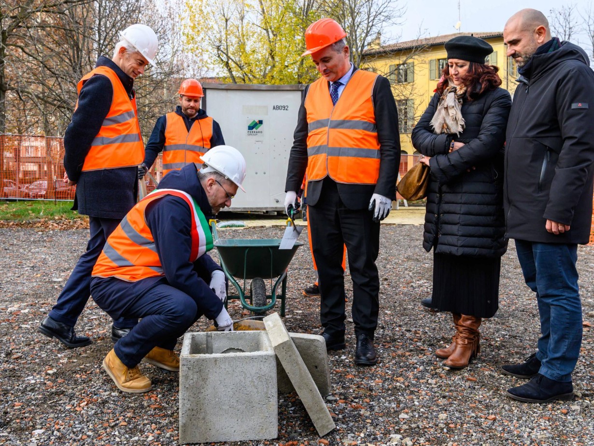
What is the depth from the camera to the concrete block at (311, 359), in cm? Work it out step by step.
Edges: (289, 332), (289, 393)
True size across the line of sight ≈ 32.8 cm
Size in the image = 393 - 332 = 61 px
Focal length ≈ 540 px
Distance = focal length * true size / size in the image = 540 * 32.8 / 61 = 290.4 cm
